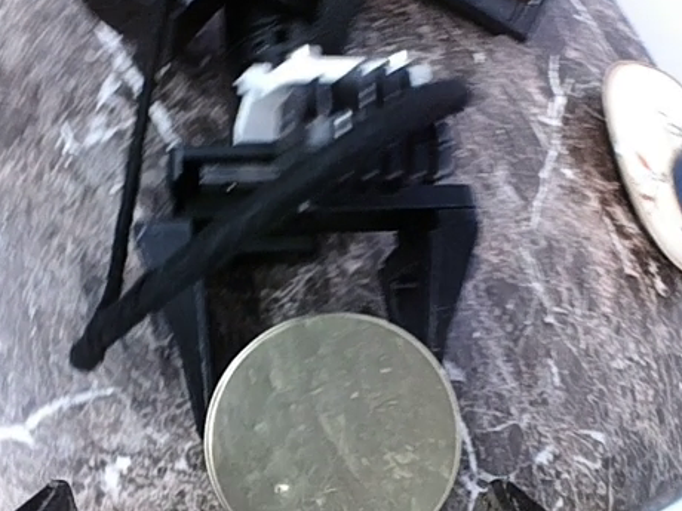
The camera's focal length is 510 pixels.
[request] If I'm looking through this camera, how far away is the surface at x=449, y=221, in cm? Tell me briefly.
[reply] In this image, the depth of the surface at x=449, y=221 is roughly 18.3 cm.
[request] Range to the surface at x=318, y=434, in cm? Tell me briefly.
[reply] The camera is separated from the surface at x=318, y=434 by 15.0 cm.
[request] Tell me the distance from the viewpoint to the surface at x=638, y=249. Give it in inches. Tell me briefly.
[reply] From the viewpoint of this photo, the surface at x=638, y=249 is 12.8 in away.
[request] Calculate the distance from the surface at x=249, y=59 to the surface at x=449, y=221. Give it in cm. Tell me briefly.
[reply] The distance of the surface at x=249, y=59 from the surface at x=449, y=221 is about 10.4 cm.
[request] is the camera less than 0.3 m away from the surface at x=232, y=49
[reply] Yes.
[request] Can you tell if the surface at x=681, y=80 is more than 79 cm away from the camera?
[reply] No.
